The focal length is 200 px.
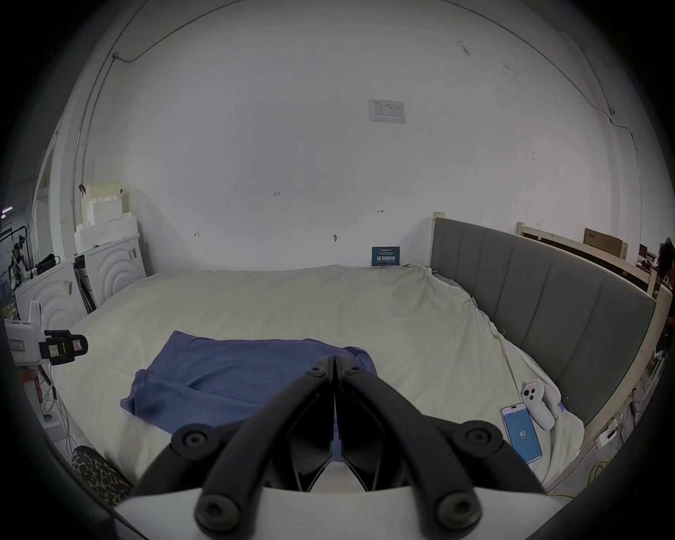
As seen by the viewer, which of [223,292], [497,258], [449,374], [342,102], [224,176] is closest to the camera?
[449,374]

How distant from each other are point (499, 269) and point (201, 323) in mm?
1048

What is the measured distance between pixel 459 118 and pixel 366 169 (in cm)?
78.9

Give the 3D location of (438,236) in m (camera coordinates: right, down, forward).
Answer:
(0.557, -0.188, 1.012)

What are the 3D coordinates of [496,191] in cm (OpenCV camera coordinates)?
(114.3, -56.9, 106.5)

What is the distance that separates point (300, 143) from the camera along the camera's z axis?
3.321 ft

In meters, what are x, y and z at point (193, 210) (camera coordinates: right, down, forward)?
(-1.013, -0.423, 1.128)

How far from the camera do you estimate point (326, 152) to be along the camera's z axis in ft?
3.393

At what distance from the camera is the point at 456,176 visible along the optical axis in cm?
105.6

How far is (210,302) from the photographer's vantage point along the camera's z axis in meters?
0.759

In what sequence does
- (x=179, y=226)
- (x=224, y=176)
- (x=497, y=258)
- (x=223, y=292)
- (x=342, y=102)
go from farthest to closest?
(x=179, y=226) > (x=224, y=176) > (x=342, y=102) > (x=223, y=292) > (x=497, y=258)

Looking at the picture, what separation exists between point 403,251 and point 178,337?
1238 millimetres

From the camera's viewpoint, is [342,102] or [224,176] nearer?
[342,102]

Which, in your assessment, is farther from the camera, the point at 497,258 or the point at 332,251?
the point at 332,251

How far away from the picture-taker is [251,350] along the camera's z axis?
1.596 ft

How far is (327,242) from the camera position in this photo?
120.8 cm

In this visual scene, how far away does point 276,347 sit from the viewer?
19.45 inches

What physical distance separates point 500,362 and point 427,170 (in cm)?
110.2

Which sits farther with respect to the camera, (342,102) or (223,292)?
(342,102)

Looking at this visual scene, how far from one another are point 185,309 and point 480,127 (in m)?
2.032

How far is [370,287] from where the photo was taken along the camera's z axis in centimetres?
89.4

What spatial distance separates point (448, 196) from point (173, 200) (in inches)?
76.05

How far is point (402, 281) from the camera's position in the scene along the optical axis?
3.056ft
